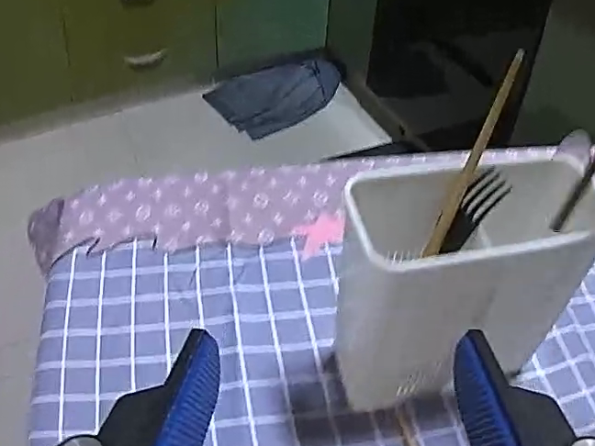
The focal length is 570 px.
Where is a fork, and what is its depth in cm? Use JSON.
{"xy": [485, 195], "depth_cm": 30.7}
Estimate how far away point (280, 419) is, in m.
0.353
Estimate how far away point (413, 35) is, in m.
1.489
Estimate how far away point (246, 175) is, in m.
0.519
